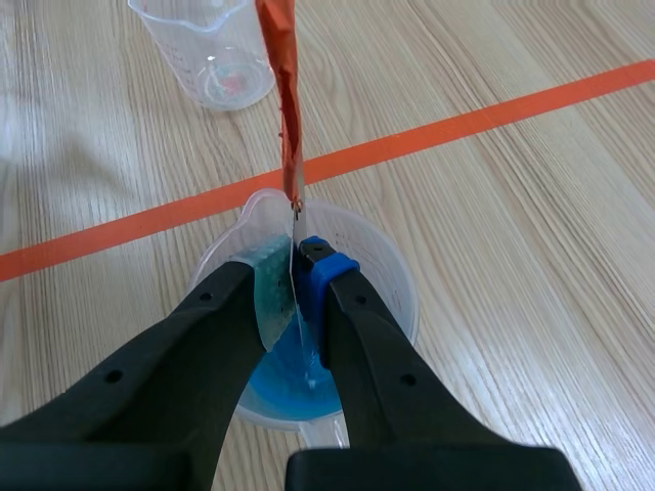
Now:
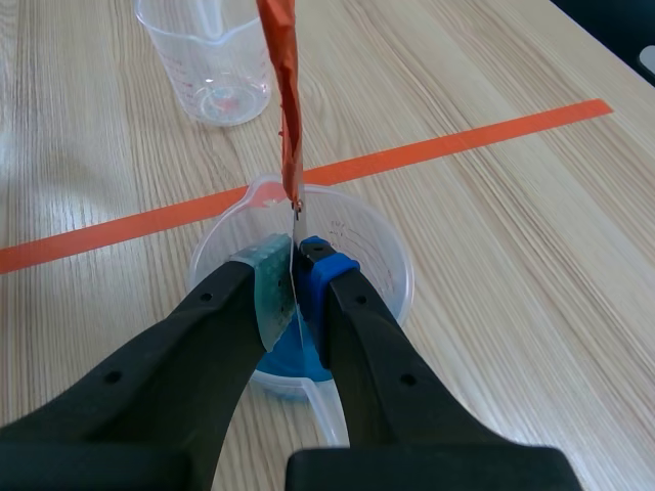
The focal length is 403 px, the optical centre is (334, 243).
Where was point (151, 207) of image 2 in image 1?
[158, 202]
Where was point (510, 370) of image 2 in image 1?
[527, 378]
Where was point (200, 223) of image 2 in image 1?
[207, 221]
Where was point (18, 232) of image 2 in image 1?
[30, 233]
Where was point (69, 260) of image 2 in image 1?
[80, 261]
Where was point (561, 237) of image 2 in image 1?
[593, 229]
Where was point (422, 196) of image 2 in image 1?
[440, 185]
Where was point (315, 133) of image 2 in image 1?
[326, 114]
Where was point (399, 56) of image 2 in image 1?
[420, 17]
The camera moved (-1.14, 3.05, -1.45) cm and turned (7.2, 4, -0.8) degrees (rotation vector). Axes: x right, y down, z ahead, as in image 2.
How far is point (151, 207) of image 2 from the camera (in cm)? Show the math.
Match in image 1: (158, 202)
Lens distortion: small
Corrected for the turn = (158, 202) rotated by (-7.2, -4, 0.8) degrees = (125, 250)
Disparity in y = 250 − 207 = 43 px
Pixels from centre = 250 − 243 = 7 px
Depth = (focal length × move down − pixels from centre × move ahead) ÷ disparity = (403 × 3.05 − 7 × (-1.45)) ÷ 43 = (1229.15 − (-10.15)) ÷ 43 = 1239.3 ÷ 43 = 28.8 cm
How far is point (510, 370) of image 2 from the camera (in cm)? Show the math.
Match in image 1: (527, 378)
Lens distortion: small
Corrected for the turn = (527, 378) rotated by (-7.2, -4, 0.8) degrees = (500, 434)
Disparity in y = 434 − 370 = 64 px
Pixels from centre = 434 − 243 = 191 px
Depth = (focal length × move down − pixels from centre × move ahead) ÷ disparity = (403 × 3.05 − 191 × (-1.45)) ÷ 64 = (1229.15 − (-276.95)) ÷ 64 = 1506.1 ÷ 64 = 23.5 cm
